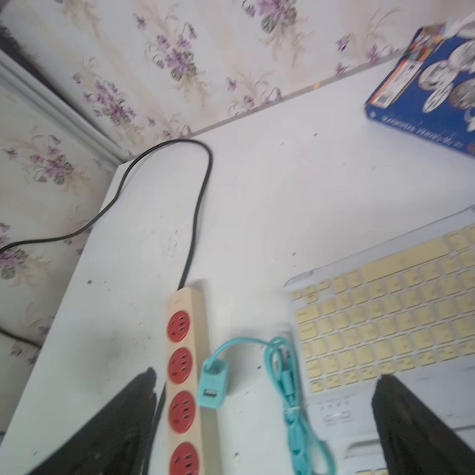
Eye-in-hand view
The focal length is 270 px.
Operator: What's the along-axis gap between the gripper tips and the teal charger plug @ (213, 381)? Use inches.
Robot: 4.8 inches
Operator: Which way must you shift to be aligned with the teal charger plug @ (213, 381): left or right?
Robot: left
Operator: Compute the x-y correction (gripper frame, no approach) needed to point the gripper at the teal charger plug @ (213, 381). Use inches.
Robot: 1.9 inches left, then 6.3 inches down
